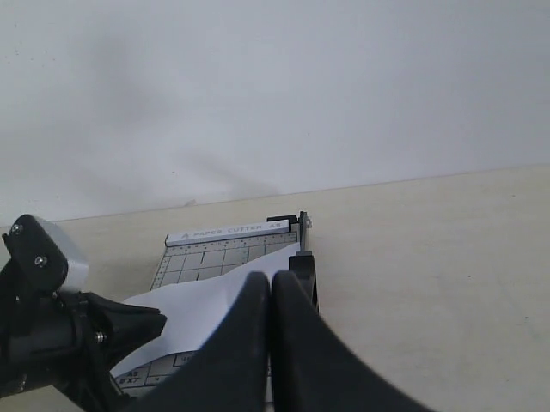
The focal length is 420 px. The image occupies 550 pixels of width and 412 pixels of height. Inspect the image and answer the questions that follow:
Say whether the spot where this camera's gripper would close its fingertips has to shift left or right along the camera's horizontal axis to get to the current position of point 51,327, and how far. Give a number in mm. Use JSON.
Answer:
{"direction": "left", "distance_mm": 154}

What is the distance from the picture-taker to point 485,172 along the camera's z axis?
644 millimetres

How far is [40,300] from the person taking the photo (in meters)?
0.30

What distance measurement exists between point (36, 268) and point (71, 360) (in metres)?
0.08

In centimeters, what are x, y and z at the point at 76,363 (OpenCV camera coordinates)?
(-14.1, 13.1, 31.1)

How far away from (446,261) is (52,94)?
58.6cm

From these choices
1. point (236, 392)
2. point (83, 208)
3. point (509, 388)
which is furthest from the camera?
point (83, 208)

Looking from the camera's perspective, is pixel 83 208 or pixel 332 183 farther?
pixel 83 208

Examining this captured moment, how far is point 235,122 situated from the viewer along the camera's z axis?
633 millimetres

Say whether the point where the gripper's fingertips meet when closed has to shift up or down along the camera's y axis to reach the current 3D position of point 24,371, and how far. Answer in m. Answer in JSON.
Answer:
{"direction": "down", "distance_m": 0.092}

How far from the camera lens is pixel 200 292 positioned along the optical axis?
18.55 inches

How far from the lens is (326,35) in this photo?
1.832ft

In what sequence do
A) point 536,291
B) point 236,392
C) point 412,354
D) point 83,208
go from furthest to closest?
1. point 83,208
2. point 536,291
3. point 412,354
4. point 236,392

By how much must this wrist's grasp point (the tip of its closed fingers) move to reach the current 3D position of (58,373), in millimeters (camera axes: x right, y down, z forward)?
(-151, 103, 186)

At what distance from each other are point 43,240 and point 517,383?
39.4 cm

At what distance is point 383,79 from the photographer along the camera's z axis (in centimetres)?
58.3

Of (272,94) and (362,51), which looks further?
(272,94)

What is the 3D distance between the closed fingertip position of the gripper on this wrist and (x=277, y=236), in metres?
0.42

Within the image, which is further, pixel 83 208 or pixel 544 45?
pixel 83 208

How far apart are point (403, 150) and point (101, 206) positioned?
507 mm

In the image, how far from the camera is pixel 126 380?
15.31 inches

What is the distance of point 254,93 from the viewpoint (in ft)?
1.99

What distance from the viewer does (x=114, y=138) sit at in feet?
2.17

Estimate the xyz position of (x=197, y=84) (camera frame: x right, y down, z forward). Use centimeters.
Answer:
(-10.5, -13.9, 60.6)

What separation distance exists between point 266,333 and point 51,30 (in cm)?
62.3

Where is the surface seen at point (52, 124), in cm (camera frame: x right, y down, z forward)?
(-33.5, -8.8, 65.8)

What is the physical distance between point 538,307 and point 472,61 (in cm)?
31.6
